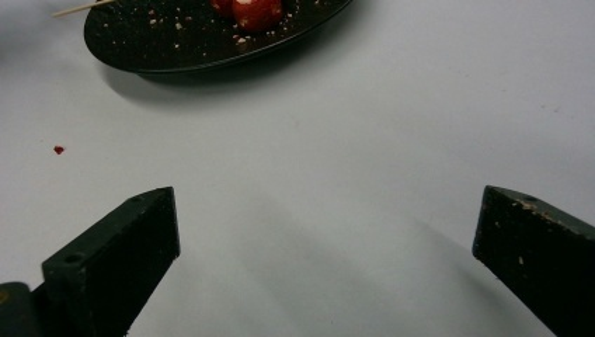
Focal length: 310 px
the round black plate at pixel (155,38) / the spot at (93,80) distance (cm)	5.4
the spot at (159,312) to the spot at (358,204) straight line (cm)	8.6
